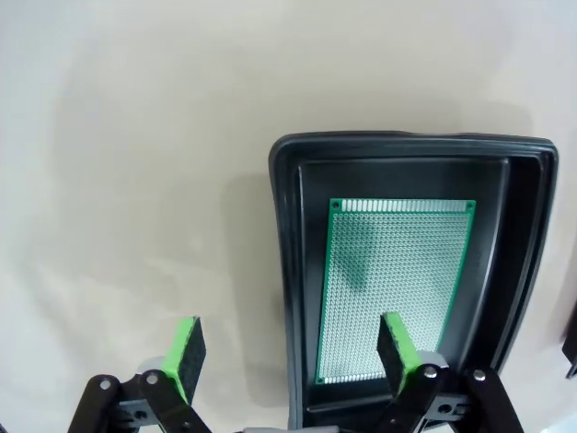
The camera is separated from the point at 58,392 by 7.4 inches.
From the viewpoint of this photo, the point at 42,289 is 6.2 inches away.
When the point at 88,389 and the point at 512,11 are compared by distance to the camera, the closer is the point at 88,389.
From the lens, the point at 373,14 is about 4.9 inches away.
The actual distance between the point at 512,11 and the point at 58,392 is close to 15.6 inches.
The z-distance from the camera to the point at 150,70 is 5.0 inches.
